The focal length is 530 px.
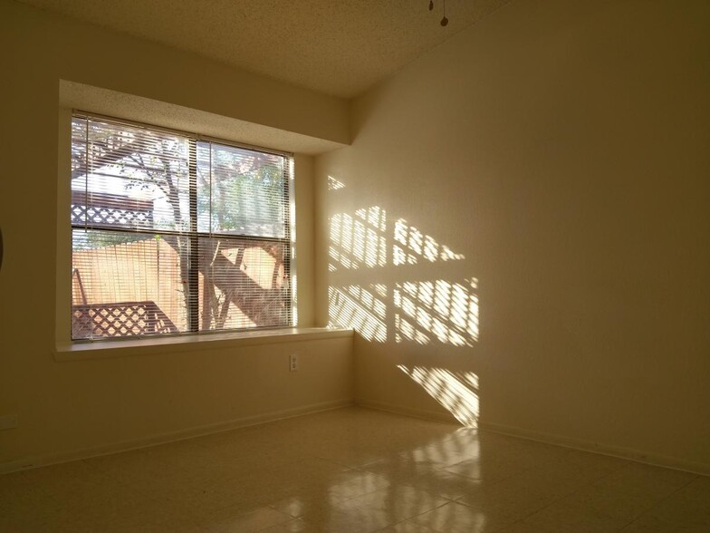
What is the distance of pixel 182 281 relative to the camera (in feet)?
14.3

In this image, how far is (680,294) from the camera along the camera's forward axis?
9.32 ft

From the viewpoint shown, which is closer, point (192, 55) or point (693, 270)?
point (693, 270)

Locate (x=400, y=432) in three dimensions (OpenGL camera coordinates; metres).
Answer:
(0.32, -1.17, -3.75)

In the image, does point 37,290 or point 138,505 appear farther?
point 37,290

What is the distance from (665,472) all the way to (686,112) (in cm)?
190

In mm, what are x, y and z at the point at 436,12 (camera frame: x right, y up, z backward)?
(560, 1755, -3686)

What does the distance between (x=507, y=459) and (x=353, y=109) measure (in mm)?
3274

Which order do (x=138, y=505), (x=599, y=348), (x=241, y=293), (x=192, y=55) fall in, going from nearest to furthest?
(x=138, y=505) → (x=599, y=348) → (x=192, y=55) → (x=241, y=293)

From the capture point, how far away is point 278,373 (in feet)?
13.9

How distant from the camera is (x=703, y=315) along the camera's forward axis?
9.04ft

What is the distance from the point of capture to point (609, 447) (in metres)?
3.09

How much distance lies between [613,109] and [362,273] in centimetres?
234

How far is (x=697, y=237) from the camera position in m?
2.78

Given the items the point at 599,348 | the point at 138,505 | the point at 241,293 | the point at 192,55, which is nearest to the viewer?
the point at 138,505

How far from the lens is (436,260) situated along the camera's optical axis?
4.07 meters

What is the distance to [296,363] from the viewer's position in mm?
4348

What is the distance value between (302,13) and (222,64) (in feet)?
2.93

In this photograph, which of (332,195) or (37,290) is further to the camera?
(332,195)

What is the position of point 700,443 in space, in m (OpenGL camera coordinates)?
(1.78, -0.91, -2.75)

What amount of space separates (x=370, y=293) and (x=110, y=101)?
2472 millimetres

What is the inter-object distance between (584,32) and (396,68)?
1.60m

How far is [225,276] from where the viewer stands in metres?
4.62
